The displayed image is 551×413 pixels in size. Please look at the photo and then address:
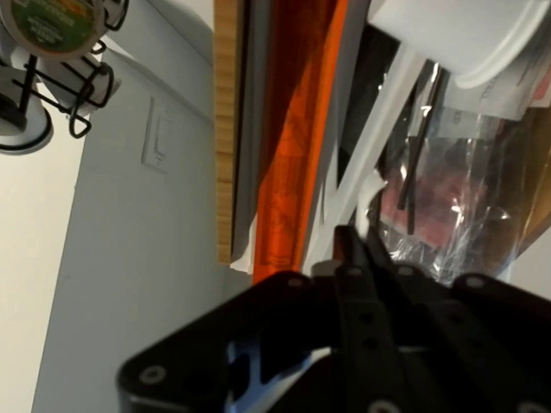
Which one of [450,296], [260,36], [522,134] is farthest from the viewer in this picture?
[522,134]

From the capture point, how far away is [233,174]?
19.9cm

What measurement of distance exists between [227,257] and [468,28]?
17.4 centimetres

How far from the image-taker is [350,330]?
92 mm

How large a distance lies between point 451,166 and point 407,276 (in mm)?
112

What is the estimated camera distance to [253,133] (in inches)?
7.76

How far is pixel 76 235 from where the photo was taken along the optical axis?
56.2cm

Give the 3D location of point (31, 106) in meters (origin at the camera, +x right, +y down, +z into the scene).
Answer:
(-0.152, -0.062, 0.264)

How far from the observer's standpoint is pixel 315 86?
179mm

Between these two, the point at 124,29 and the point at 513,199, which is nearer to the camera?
the point at 513,199

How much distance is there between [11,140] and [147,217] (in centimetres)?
40.2

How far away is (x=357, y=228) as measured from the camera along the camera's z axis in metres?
0.164

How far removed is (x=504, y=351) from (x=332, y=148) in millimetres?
128

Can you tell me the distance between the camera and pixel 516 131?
20.4cm

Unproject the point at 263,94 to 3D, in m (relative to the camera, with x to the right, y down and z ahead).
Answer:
(-0.005, -0.049, 0.184)

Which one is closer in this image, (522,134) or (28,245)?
(522,134)

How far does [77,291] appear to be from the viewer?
0.565 meters

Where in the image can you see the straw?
(368, 198)
